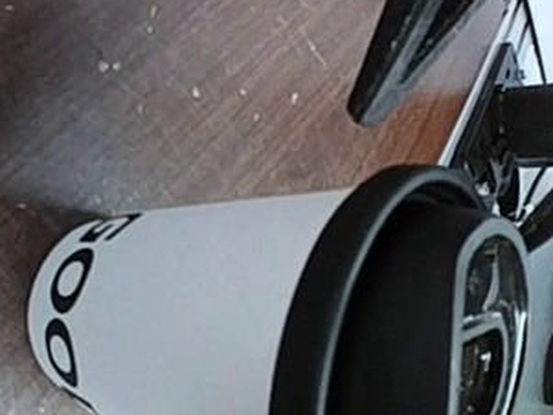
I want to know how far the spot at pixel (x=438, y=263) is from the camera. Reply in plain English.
Looks like 10.1cm.

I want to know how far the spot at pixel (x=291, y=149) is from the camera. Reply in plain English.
Looks like 28.1cm.

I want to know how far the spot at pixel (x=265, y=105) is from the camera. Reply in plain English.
Looks like 26.7cm.

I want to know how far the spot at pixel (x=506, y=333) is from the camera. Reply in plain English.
Looks like 12.9cm.

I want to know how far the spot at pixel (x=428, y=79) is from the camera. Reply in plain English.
Looks like 40.8cm.

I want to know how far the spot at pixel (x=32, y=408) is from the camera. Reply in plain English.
Looks like 17.4cm.

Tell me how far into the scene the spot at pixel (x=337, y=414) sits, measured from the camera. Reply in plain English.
9.8cm or so.

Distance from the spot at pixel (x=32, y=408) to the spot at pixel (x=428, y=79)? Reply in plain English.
~33.1cm

